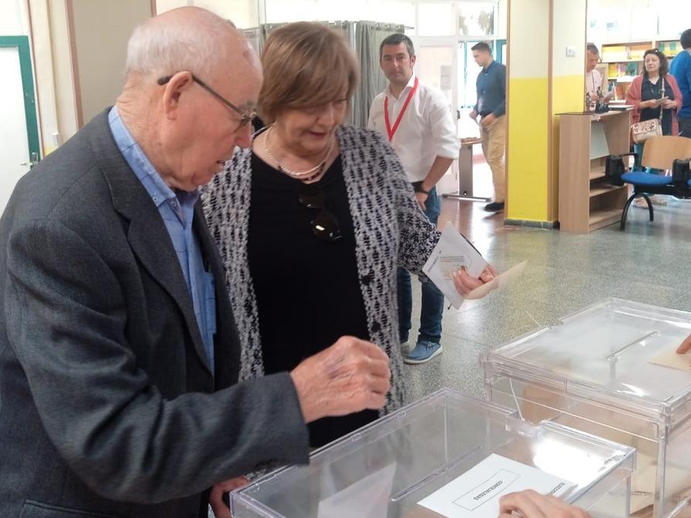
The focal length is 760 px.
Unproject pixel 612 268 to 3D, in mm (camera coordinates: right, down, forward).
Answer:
(2066, 77, 6046)

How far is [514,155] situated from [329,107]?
6.38 meters

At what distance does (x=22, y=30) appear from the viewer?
6812 millimetres

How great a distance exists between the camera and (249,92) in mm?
1087

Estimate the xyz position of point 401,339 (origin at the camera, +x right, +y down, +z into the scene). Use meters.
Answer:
(0.33, 0.47, 4.47)

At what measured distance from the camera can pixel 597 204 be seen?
833 centimetres

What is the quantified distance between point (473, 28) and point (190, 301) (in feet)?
41.5

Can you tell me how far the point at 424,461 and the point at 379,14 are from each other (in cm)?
1095

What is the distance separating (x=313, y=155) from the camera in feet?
6.02

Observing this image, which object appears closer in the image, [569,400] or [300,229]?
[569,400]

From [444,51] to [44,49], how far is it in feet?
25.6

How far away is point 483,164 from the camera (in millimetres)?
13182

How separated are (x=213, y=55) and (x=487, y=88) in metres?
8.30

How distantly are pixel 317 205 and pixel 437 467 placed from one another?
0.78 m

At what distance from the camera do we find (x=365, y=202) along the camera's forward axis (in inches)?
72.2

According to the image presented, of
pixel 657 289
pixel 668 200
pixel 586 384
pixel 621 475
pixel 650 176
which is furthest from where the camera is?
pixel 668 200

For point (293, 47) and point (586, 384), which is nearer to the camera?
point (586, 384)

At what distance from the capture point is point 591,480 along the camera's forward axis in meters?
1.08

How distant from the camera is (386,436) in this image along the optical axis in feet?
4.12

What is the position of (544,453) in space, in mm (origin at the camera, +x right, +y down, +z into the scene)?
(299, 293, 1166)

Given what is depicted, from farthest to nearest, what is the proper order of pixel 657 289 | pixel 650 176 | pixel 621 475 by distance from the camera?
pixel 650 176
pixel 657 289
pixel 621 475

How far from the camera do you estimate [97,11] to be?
4.17 metres

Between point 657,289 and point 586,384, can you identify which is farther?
point 657,289
